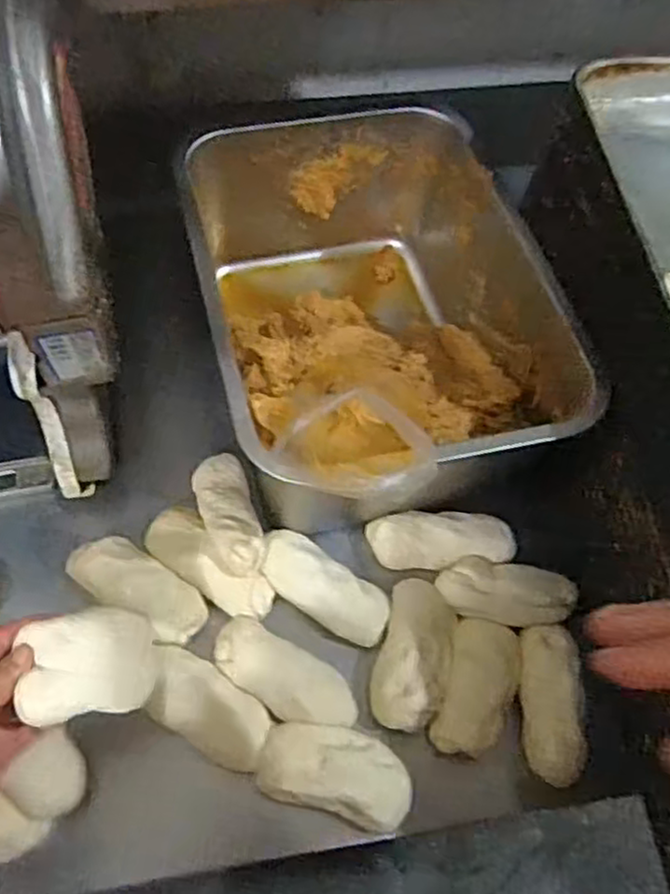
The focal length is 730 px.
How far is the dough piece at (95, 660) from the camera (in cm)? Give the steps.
Edges: (18, 678), (157, 678)
Real span ≈ 8.2 cm
Span in the image = 157 - 18 = 139 px
Distance from the camera = focal length × real span / span in the image = 730 × 8.2 / 139 = 43.1 cm
